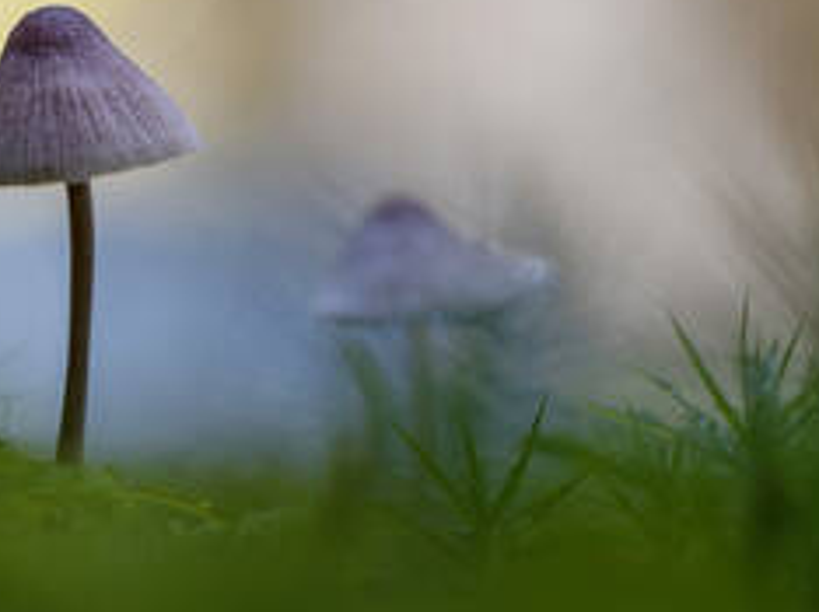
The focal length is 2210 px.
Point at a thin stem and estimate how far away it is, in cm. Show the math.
Location: (78, 323)
Edges: (71, 463), (85, 183)
Apparent span = √((85 - 71)² + (463 - 183)²) = 280 px
Real span ≈ 2.5 cm
Distance from the camera = focal length · real span / apparent span = 2210 · 2.5 / 280 = 19.7 cm
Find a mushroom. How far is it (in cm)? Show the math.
Location: (64, 145)
Edges: (61, 8), (78, 459)
Apparent span = √((78 - 61)² + (459 - 8)²) = 451 px
Real span ≈ 4.2 cm
Distance from the camera = focal length · real span / apparent span = 2210 · 4.2 / 451 = 20.6 cm
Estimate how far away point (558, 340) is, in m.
0.17
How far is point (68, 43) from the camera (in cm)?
20.7
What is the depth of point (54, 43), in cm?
20.7
